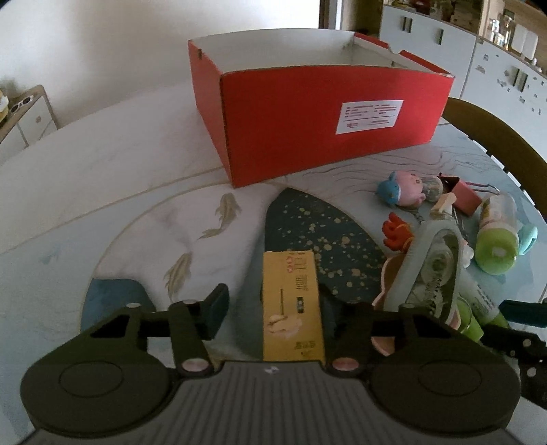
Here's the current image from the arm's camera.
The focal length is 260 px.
camera to the tabletop at (102, 164) distance pls
Answer:
0.274m
Tell me how far it is between the spot at (151, 170) and the tabletop at (102, 164).
Answer:
0.090m
Check which of the spot at (452, 300) and the spot at (84, 276) is farther from the camera.
Answer:
the spot at (84, 276)
the spot at (303, 139) further than 0.5m from cam
(Y/N)
Answer:
N
Checking: how far is the spot at (284, 164) from my camera right now?
Answer:
0.231m
Can you tell how far the spot at (169, 181) is from the camera?
Answer:
0.245m
How far away does the yellow carton at (291, 304) sit from the point where this was shot?
Answer:
0.131m
I'm trying to figure out if the spot at (350, 246) or the spot at (151, 170) is closer to the camera. Which?
Answer:
the spot at (350, 246)
